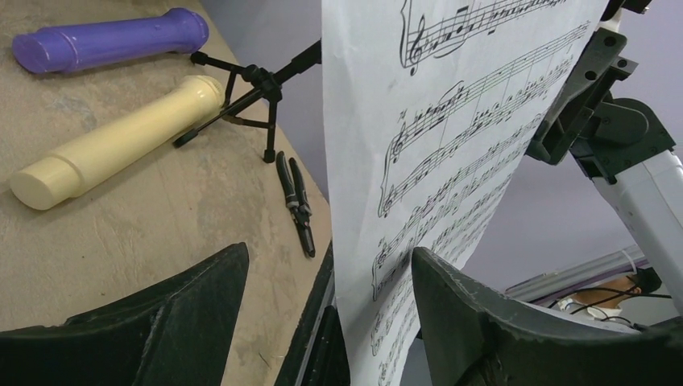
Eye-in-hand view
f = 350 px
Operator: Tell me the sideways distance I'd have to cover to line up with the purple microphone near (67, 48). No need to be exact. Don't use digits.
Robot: One hundred ninety-two millimetres left
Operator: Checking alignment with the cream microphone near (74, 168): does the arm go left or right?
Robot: Left
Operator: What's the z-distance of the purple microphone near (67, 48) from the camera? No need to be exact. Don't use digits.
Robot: Two hundred forty-five millimetres
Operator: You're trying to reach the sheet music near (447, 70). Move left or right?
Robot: Right
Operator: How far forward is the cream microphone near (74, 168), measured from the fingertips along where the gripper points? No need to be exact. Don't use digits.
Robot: Seventy millimetres
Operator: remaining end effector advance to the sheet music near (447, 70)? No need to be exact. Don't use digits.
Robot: Nine millimetres
